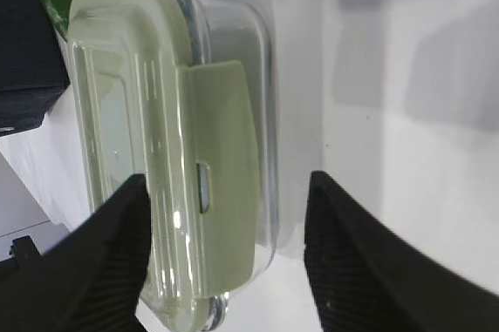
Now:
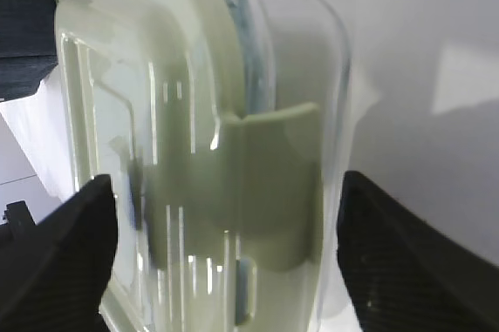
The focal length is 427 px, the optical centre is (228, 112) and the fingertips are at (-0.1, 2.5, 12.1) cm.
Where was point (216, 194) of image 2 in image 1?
[179, 117]
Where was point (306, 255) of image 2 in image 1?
[247, 163]
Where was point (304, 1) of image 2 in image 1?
[234, 4]
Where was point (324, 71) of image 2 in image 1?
[251, 51]
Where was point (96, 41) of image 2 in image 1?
[98, 41]
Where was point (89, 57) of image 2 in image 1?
[92, 56]
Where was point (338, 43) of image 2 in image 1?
[261, 32]
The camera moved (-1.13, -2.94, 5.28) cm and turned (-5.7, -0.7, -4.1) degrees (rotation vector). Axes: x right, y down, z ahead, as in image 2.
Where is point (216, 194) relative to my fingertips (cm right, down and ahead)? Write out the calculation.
In image 1: (179, 117)
Lens distortion: small
Corrected for the turn = (179, 117) rotated by (5.7, 0.7, 4.1) degrees = (185, 71)
Shift in y = 71 - 194 = -123 px
Pixels from centre = 71 - 112 = -41 px
Depth = (focal length · move down - pixels from centre · move ahead) / shift = (427 · (-2.94) - (-41) · 5.28) / (-123) = (-1255.38 - (-216.48)) / (-123) = -1038.9 / (-123) = 8.4 cm
Right of the camera = (x - centre x) · depth / focal length = (216 - 228) · 8.4 / 427 = -0.2 cm
Down from the camera = (y - centre y) · depth / focal length = (194 - 112) · 8.4 / 427 = 1.6 cm
Offset = (right, down, depth) - fingertips = (-0.2, 1.6, 8.4) - (-0.1, 2.5, 12.1) = (-0.1, -0.9, -3.7) cm
Would the fingertips close on that exact spot? no
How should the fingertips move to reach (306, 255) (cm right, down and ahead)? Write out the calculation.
In image 1: (247, 163)
Lens distortion: small
Corrected for the turn = (247, 163) rotated by (5.7, 0.7, 4.1) degrees = (250, 122)
Shift in y = 122 - 255 = -133 px
Pixels from centre = 122 - 112 = 10 px
Depth = (focal length · move down - pixels from centre · move ahead) / shift = (427 · (-2.94) - 10 · 5.28) / (-133) = (-1255.38 - 52.8) / (-133) = -1308.18 / (-133) = 9.8 cm
Right of the camera = (x - centre x) · depth / focal length = (306 - 228) · 9.8 / 427 = 1.8 cm
Down from the camera = (y - centre y) · depth / focal length = (255 - 112) · 9.8 / 427 = 3.3 cm
Offset = (right, down, depth) - fingertips = (1.8, 3.3, 9.8) - (-0.1, 2.5, 12.1) = (1.9, 0.8, -2.3) cm
Would the fingertips close on that exact spot? yes
